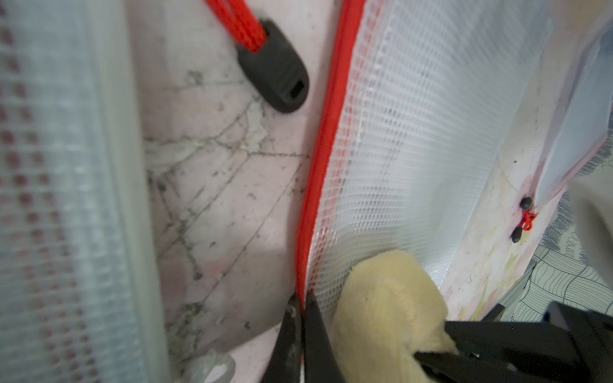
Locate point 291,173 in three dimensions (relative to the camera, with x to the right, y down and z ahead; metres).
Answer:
(-0.004, -0.004, 0.072)

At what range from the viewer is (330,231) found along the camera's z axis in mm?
89

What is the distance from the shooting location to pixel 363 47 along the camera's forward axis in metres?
0.07

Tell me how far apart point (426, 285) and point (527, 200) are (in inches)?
9.91

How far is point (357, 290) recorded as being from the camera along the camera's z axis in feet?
0.31

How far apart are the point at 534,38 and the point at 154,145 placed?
0.21 meters

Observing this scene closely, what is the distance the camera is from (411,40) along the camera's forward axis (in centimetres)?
7.6

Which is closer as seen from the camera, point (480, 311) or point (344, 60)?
point (344, 60)

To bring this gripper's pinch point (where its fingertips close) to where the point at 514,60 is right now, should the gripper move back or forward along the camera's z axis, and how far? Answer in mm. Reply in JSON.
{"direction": "forward", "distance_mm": 29}

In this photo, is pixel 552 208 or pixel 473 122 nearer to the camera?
pixel 473 122

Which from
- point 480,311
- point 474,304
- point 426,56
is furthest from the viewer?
point 480,311

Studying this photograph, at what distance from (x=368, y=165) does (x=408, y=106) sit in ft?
0.09

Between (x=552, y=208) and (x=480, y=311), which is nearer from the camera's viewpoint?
(x=480, y=311)

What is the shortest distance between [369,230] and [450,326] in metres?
0.07

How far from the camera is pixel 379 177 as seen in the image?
93 mm

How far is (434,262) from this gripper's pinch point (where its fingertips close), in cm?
11.5

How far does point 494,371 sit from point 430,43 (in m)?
0.13

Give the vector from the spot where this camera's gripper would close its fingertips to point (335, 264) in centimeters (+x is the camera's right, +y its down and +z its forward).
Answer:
(1.5, -1.7, 0.2)

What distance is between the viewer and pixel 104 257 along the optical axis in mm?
49

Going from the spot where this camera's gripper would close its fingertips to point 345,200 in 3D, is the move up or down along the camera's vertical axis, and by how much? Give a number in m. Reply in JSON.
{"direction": "up", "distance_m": 0.045}

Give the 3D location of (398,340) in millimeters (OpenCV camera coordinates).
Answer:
(36, 54, 80)

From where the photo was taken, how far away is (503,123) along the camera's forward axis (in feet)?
0.47

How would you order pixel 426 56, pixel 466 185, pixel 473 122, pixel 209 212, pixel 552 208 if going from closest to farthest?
pixel 209 212 → pixel 426 56 → pixel 473 122 → pixel 466 185 → pixel 552 208

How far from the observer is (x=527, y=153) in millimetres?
202

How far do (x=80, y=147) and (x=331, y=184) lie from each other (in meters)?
0.07

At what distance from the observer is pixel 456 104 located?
10.4cm

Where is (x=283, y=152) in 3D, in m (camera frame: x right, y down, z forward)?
(-0.006, -0.010, 0.068)
